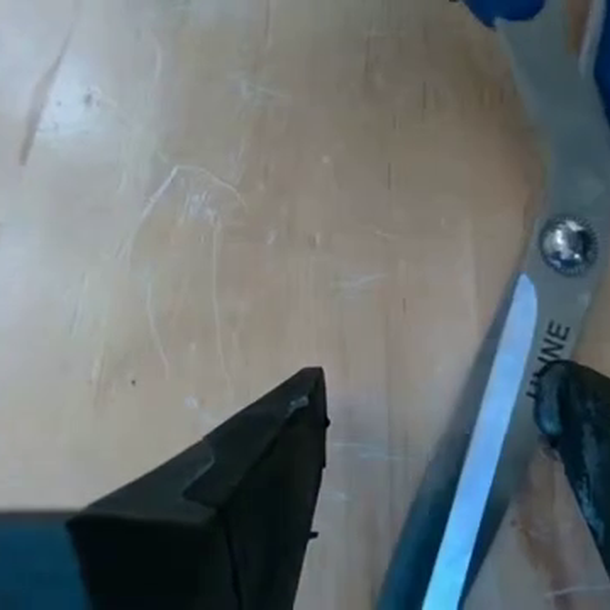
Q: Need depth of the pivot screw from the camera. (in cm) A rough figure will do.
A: ~10 centimeters
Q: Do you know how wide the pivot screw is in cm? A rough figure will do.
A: ~1 centimeter
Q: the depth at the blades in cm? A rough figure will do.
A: ~10 centimeters
